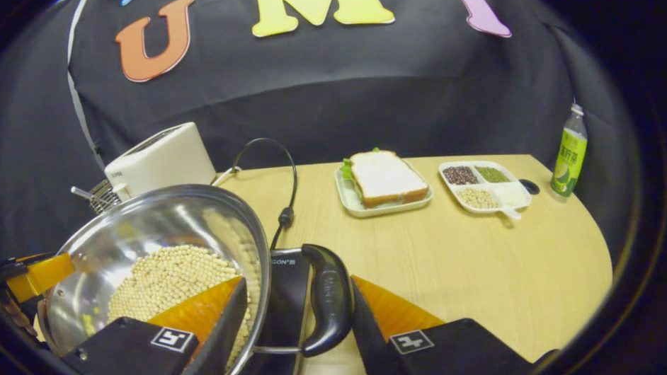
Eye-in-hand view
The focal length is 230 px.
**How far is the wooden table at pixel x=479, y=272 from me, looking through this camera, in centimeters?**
21.5 cm

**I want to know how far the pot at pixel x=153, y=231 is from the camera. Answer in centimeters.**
20.8 cm

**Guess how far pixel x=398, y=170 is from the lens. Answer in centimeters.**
37.1 cm

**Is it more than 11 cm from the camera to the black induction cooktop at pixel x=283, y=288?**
Yes

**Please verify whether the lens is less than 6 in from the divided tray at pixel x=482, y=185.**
No

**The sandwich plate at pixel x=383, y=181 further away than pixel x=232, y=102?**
No

